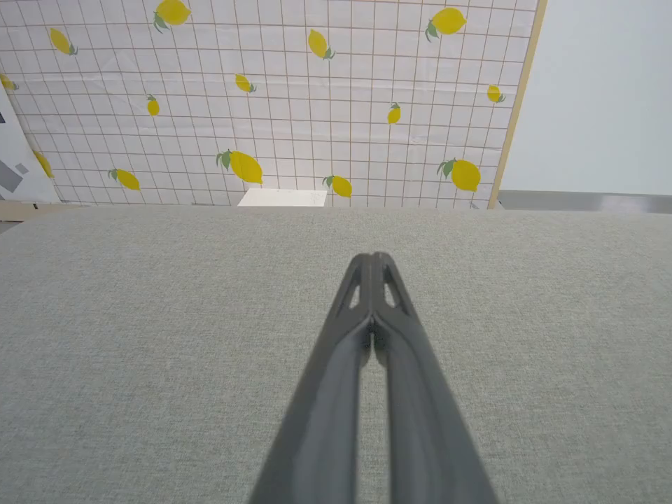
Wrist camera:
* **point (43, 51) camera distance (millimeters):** 764
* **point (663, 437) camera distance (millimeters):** 188
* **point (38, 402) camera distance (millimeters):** 229
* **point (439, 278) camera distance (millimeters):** 306
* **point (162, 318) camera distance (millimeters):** 280
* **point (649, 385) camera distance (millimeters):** 216
